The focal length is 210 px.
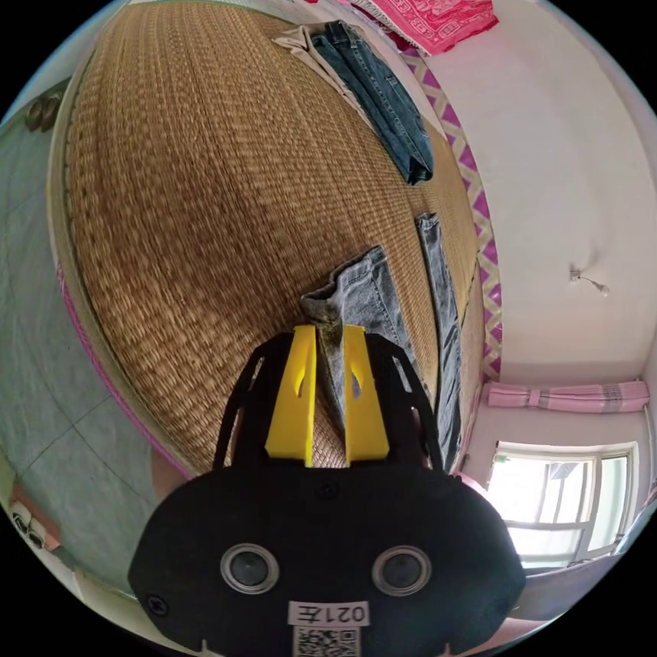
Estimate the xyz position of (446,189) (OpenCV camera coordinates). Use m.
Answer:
(0.642, -0.758, 0.923)

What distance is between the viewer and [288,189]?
0.732ft

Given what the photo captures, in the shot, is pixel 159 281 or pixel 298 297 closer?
pixel 159 281

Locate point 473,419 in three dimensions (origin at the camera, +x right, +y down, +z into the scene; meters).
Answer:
(1.726, 1.095, 2.092)

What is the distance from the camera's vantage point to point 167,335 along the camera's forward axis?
0.136m

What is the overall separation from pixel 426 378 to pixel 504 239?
91.87 inches

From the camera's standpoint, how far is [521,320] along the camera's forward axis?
2056 millimetres

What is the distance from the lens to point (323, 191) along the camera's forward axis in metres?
0.266

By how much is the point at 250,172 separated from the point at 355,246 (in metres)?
0.186

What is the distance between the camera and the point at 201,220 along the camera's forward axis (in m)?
0.153

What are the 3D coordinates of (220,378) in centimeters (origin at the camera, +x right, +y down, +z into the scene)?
(-9.2, 4.3, 16.8)

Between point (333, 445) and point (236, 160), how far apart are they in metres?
0.368

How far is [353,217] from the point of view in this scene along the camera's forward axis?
31.3cm

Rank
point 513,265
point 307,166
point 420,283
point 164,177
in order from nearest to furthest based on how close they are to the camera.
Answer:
point 164,177, point 307,166, point 420,283, point 513,265

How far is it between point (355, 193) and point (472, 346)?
1623mm

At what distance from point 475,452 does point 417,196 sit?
2896 millimetres

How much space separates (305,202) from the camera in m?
0.243

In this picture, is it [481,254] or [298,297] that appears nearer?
[298,297]

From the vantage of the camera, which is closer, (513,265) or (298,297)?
(298,297)

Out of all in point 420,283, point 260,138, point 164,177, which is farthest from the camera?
point 420,283

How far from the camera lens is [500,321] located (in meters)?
2.222

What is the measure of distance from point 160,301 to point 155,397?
0.073 meters

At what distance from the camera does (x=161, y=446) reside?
132 mm
